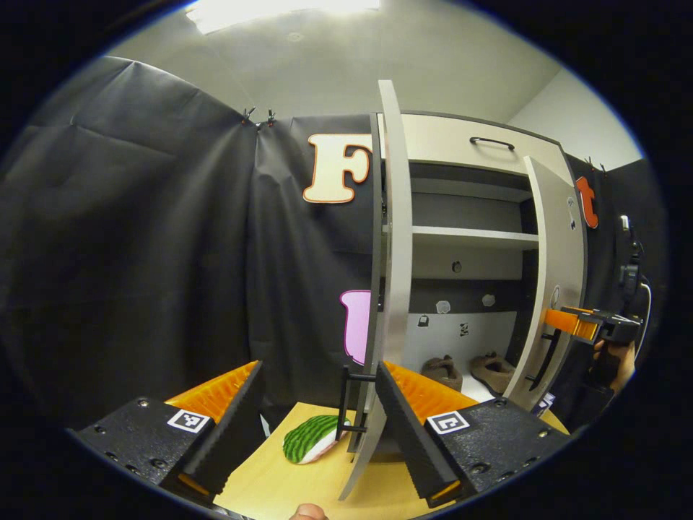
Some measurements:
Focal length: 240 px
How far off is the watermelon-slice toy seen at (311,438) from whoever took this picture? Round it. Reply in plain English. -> Roughly 51 cm from the viewpoint.
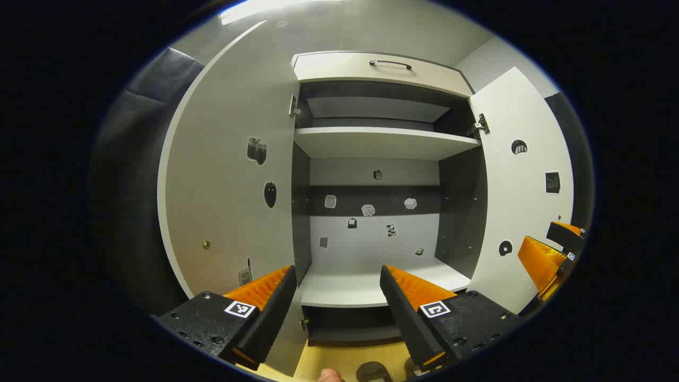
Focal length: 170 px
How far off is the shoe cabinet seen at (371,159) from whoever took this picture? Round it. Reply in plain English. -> Roughly 59 cm from the viewpoint.
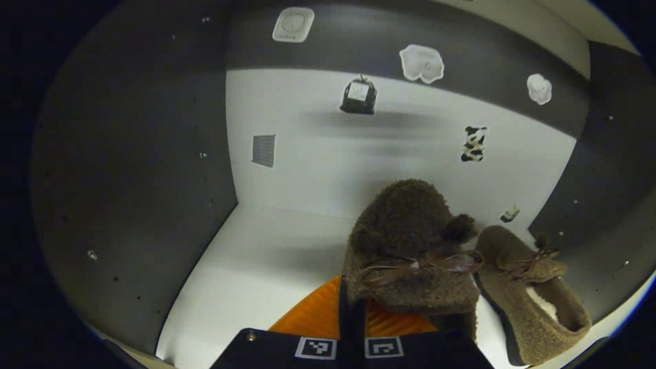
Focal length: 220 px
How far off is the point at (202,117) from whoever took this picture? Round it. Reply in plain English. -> Roughly 18 cm from the viewpoint.
